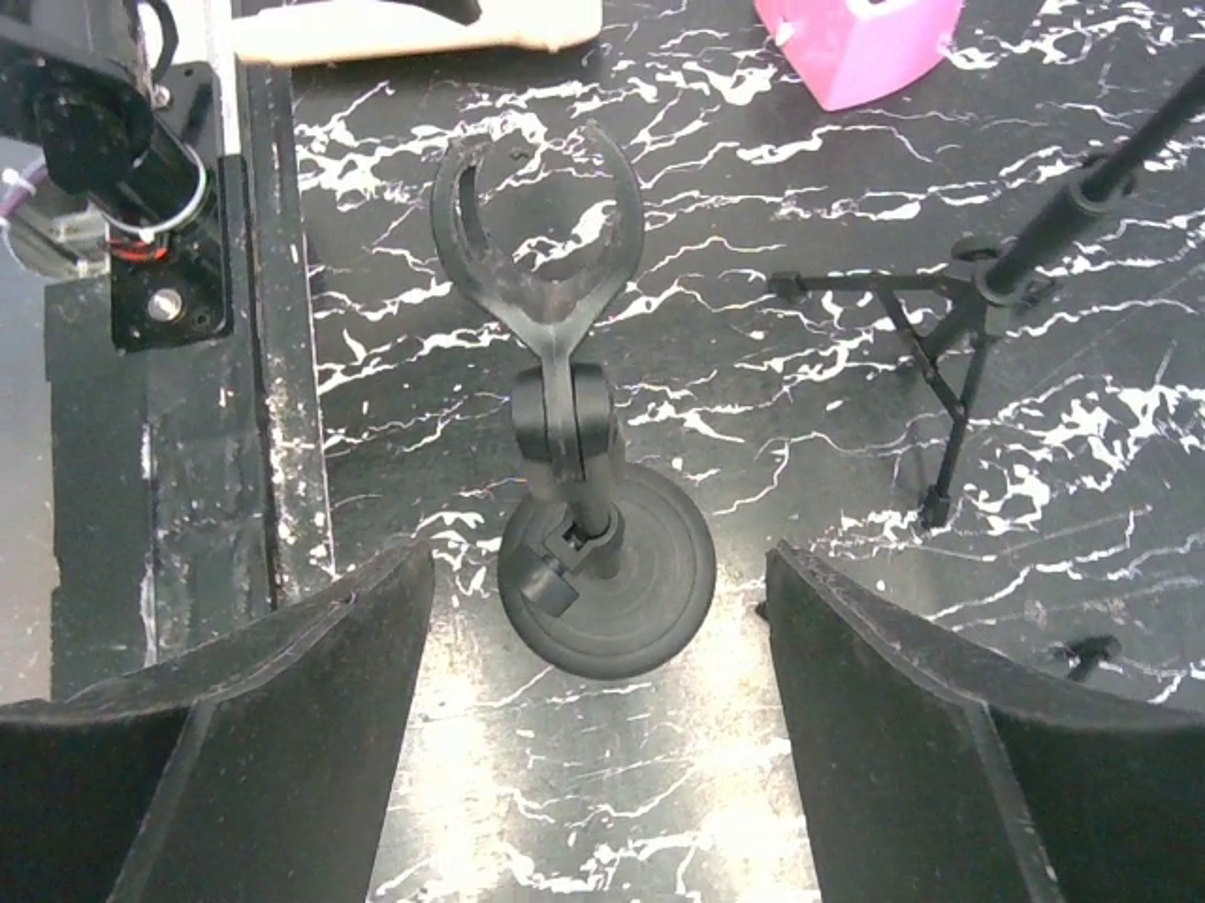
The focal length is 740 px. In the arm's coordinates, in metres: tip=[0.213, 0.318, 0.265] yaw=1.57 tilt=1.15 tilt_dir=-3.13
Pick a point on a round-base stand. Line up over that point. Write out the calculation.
Round-base stand: pixel (607, 574)
Going straight down, the gripper lands at: (607, 631)
Error right in the image: about 0.000 m
Error up in the image: about 0.028 m
Image right, in the arm's axes = (cos(yaw), sin(yaw)) = (cos(1.57), sin(1.57)) = (0.001, 1.000)
Image up, in the arm's axes = (-sin(yaw), cos(yaw)) = (-1.000, 0.001)
Move = error right * image right + error up * image up = 0.000 * (0.001, 1.000) + 0.028 * (-1.000, 0.001) = (-0.028, 0.000) m
Target = tip + move = (0.213, 0.318) + (-0.028, 0.000) = (0.185, 0.318) m
Distance to move = sqrt((-0.028)^2 + 0.000^2) = 0.028 m
Lined up already (within 0.02 m)? 0.028 >= 0.02, so no
